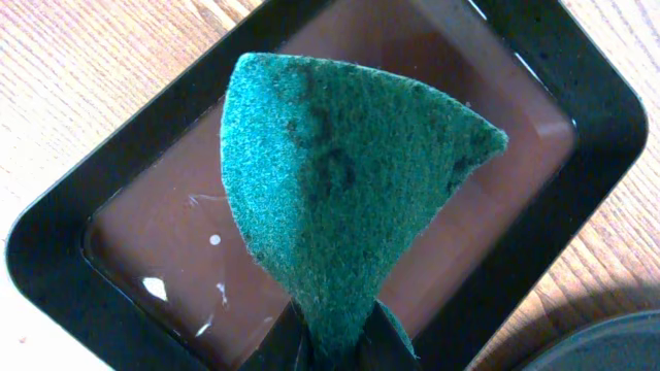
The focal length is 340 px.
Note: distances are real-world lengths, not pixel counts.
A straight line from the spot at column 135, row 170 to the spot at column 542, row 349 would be 26.0 cm long.
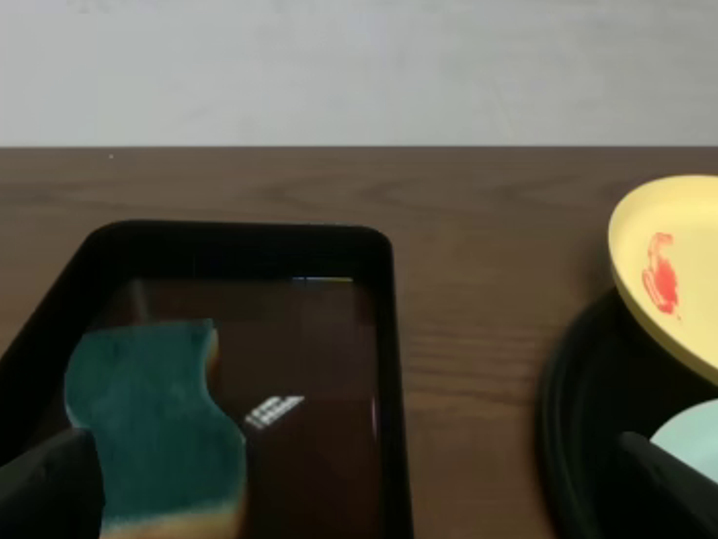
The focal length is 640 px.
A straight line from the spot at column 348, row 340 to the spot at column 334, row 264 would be 6.0 cm long.
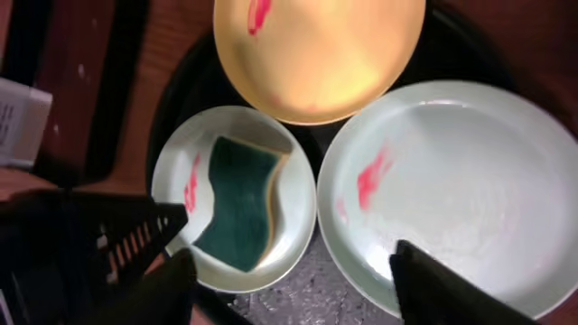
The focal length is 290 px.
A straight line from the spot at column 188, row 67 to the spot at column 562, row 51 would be 32.9 cm long.
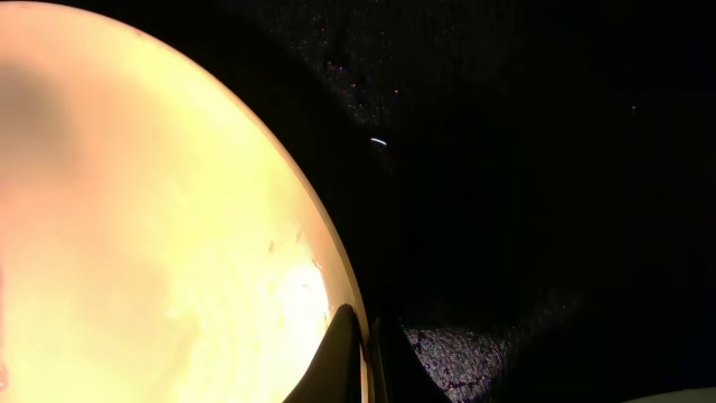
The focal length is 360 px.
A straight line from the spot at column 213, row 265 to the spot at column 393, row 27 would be 8.1 cm long.
